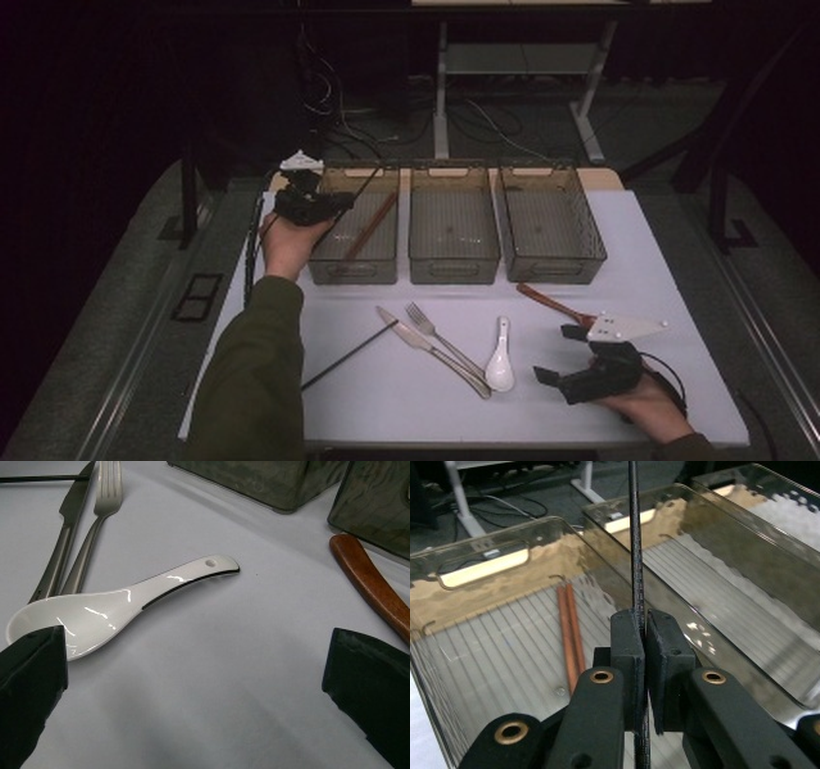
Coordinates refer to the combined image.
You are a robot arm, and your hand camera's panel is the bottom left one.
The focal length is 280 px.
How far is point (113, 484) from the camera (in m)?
0.25
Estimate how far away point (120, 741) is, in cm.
11.9
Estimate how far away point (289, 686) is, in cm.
12.5
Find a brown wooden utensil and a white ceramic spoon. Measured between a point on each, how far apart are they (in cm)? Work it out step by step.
Brown wooden utensil: pixel (382, 598), depth ~ 14.2 cm
White ceramic spoon: pixel (106, 606), depth ~ 15.2 cm
Difference in the image plane ~ 14.4 cm
Depth difference = 15.2 - 14.2 = 1.0 cm
Straight-line distance = sqrt(difference in the image plane**2 + depth difference**2) = sqrt(14.4**2 + 1.0**2) = 14.4 cm
